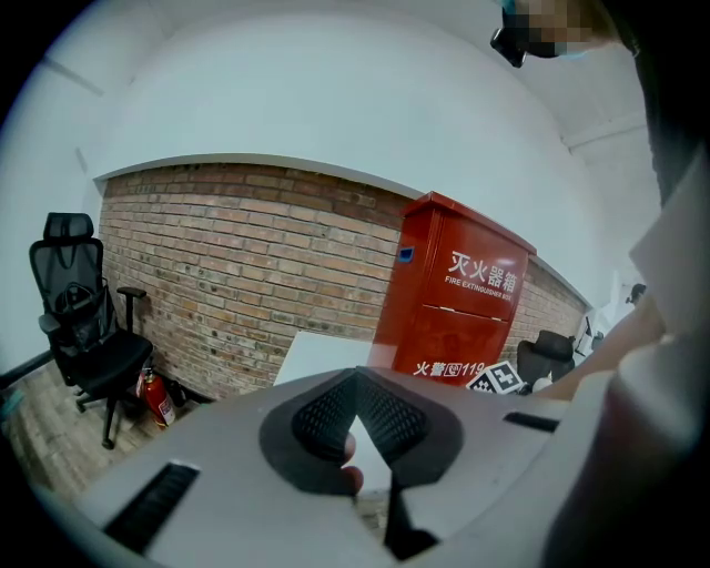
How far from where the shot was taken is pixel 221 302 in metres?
0.686

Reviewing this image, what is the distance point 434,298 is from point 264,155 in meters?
0.725

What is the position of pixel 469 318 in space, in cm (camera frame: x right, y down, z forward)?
(26.5, 7.9, 33.4)

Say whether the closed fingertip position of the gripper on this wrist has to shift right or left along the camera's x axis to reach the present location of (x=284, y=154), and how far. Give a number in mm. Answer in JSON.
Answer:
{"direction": "left", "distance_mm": 253}

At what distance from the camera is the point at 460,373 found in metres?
0.357

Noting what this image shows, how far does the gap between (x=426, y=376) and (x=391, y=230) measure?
0.593 metres

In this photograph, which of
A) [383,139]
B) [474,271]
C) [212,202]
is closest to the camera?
[474,271]

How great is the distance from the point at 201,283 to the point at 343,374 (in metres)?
0.932

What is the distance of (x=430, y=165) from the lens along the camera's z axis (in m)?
0.542

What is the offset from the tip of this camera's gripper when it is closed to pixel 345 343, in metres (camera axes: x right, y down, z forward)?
(-0.043, 0.215, 0.624)

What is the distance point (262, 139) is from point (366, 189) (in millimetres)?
466

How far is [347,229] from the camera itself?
70.1 cm

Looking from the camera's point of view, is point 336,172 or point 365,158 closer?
point 365,158

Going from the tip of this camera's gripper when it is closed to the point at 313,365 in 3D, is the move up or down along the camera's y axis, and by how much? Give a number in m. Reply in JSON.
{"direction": "down", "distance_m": 0.223}

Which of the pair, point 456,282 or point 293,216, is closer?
point 456,282

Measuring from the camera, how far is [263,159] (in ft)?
1.684

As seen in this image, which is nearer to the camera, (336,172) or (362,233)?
(336,172)

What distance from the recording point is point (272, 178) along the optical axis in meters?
0.623

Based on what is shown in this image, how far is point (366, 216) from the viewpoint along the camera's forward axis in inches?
27.57

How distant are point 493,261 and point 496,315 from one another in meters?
0.140

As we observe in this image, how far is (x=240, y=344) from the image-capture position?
729 millimetres

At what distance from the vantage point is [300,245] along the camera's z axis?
0.689 metres

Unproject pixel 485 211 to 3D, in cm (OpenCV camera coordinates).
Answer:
(59.0, -32.7, 60.1)

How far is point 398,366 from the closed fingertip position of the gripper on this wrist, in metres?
0.276

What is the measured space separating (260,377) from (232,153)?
3.459ft

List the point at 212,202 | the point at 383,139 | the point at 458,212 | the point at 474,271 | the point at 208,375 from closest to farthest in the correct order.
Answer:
the point at 458,212, the point at 474,271, the point at 383,139, the point at 212,202, the point at 208,375

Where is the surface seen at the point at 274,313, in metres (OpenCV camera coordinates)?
(-0.361, 0.134, 0.721)
